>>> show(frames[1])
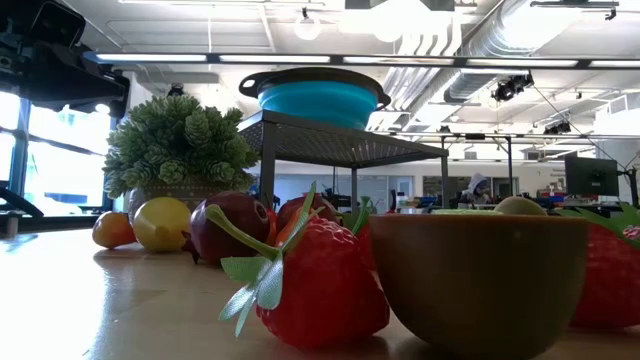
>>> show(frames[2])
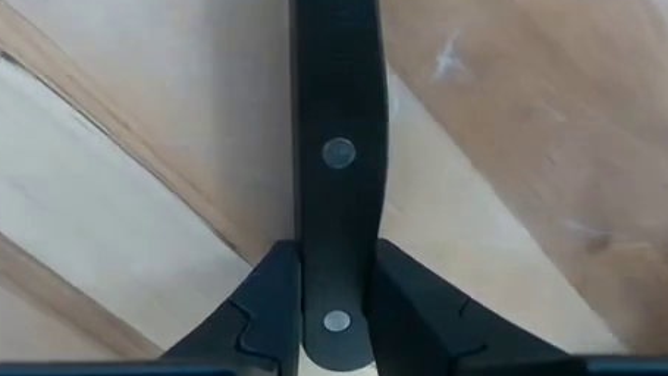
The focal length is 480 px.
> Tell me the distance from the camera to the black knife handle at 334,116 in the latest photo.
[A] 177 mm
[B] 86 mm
B
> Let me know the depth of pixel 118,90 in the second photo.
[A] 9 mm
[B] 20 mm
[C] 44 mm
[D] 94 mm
D
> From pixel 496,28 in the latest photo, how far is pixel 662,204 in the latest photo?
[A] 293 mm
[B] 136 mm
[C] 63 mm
C
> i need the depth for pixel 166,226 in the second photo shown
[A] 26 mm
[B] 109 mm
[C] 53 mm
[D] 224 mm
B
